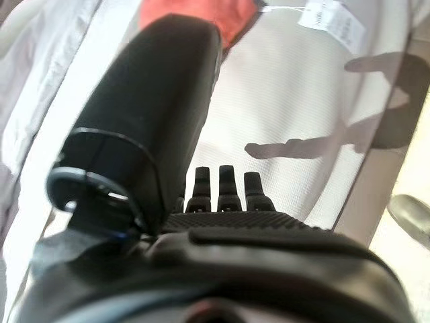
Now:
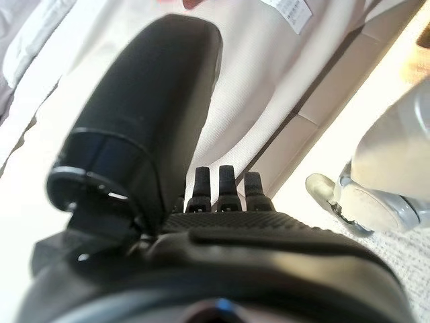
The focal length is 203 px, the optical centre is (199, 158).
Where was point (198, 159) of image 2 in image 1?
hidden
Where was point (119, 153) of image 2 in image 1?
on the gripper
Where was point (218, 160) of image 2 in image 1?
hidden
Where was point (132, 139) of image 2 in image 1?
on the gripper
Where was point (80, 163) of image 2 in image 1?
on the gripper
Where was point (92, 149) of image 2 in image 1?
on the gripper
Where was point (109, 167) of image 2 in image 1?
on the gripper
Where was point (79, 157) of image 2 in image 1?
on the gripper
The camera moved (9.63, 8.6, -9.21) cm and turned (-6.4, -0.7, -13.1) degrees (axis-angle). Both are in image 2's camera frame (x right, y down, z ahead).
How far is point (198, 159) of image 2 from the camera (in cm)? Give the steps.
In image 1: hidden, so can't triangulate
Depth by eye: about 42.2 cm
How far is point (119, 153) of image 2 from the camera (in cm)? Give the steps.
In image 1: it moves with the camera, so can't triangulate
Depth by eye: about 5.0 cm
